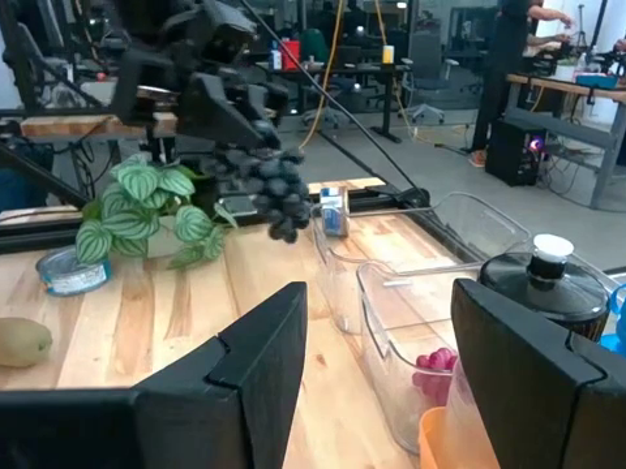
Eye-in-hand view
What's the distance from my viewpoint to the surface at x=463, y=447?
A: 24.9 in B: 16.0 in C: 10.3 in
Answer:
C: 10.3 in
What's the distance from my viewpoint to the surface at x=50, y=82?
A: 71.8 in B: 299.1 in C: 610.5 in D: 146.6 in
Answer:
A: 71.8 in
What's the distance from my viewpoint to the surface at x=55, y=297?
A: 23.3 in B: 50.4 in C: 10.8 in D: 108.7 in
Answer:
A: 23.3 in
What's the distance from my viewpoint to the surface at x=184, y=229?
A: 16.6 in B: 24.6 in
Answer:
B: 24.6 in
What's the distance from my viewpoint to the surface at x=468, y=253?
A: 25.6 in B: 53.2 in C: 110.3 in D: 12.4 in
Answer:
A: 25.6 in
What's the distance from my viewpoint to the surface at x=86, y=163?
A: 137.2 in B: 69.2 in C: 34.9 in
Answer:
B: 69.2 in
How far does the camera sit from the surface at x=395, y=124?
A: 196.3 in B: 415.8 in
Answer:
A: 196.3 in
